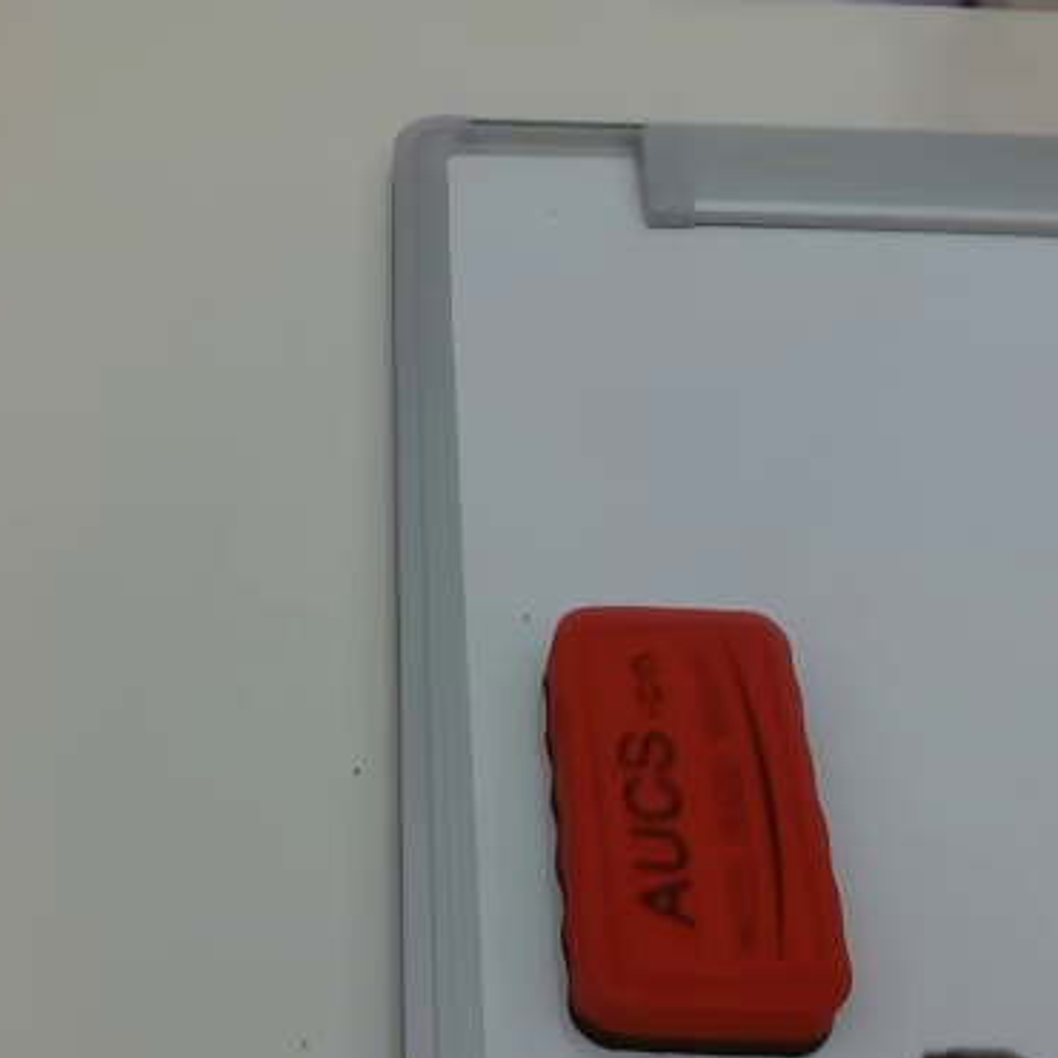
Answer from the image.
I want to know how far the eraser is from the camera. 38.6 cm
the eraser broader than 2 cm yep
